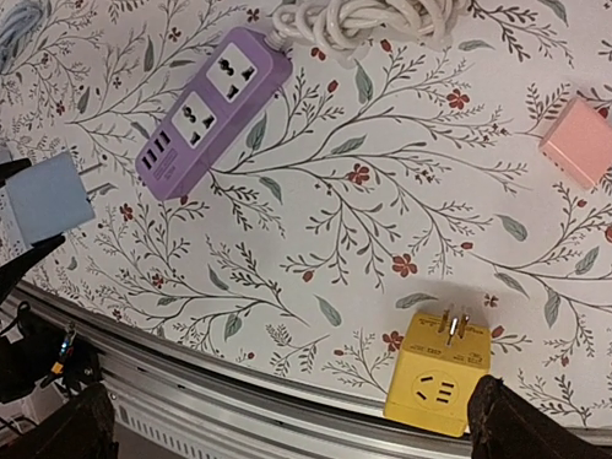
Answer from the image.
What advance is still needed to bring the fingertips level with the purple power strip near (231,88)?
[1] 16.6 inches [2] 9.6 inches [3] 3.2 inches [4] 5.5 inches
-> 2
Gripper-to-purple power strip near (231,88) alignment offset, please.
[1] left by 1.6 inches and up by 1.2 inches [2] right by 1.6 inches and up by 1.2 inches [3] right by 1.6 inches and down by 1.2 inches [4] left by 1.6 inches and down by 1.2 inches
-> 1
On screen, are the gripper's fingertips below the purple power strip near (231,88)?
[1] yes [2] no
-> 1
